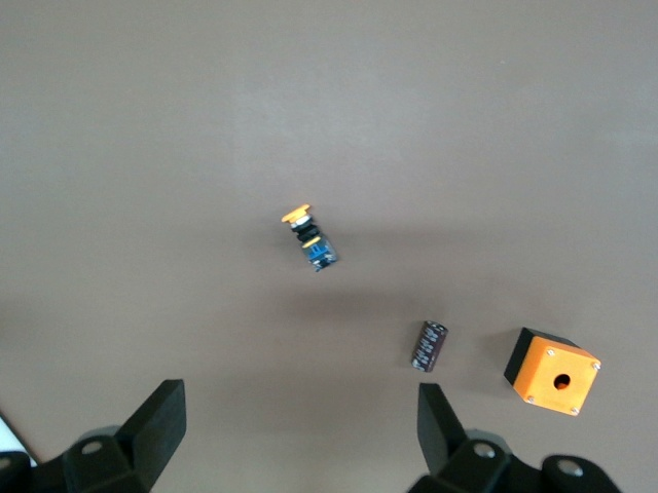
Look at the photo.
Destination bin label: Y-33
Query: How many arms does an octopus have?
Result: Eight
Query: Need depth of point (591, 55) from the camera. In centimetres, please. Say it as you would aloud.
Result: Forty-seven centimetres.
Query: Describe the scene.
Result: A few small objects lie spread out on a plain grey surface: a small part with yellow, black and blue sections, a dark cylinder with pale markings, and an orange and black block with a hole in it. Two black gripper fingers reach in from the bottom edge.
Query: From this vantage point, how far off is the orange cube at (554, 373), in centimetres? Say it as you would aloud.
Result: Forty-eight centimetres.
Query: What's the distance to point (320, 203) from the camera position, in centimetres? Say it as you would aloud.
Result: Fifty-one centimetres.
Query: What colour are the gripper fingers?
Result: Black
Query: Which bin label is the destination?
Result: Y-33
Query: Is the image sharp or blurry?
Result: Fairly sharp
